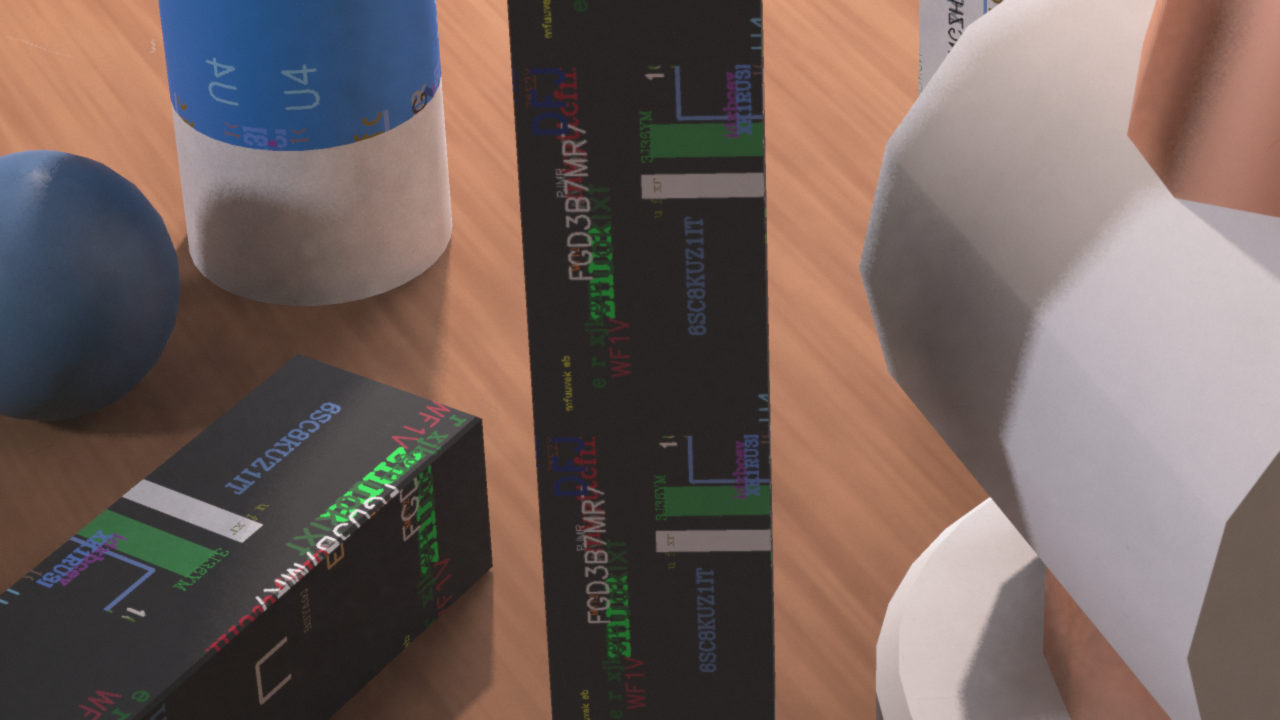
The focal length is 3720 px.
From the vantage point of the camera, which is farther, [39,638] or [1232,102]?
[39,638]

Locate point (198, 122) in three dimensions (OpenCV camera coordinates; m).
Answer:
(-0.096, -0.051, 0.807)

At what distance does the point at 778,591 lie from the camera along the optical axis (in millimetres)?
733

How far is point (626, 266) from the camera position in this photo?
1.914 ft

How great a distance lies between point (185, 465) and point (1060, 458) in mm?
194

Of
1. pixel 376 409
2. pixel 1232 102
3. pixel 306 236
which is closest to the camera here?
pixel 1232 102

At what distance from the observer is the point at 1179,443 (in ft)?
1.840

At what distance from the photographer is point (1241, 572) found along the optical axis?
55.5cm

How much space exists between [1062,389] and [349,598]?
16.8 centimetres

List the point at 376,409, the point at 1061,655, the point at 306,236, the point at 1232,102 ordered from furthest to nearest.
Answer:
the point at 306,236, the point at 376,409, the point at 1061,655, the point at 1232,102

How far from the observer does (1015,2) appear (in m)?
0.632

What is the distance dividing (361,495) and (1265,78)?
21.1 centimetres

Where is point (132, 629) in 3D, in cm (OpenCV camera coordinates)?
(-9.1, 4.8, 66.9)

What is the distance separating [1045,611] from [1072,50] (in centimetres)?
10.2

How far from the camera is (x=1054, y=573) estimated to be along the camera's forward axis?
616mm

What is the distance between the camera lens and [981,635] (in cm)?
66.4

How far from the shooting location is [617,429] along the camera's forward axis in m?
0.601

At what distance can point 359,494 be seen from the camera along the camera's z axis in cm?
70.1

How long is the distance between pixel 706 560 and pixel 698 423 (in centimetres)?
2.8

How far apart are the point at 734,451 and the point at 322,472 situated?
0.129 m

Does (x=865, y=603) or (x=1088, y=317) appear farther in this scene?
(x=865, y=603)

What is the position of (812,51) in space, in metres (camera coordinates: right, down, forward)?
(0.042, -0.075, 0.909)
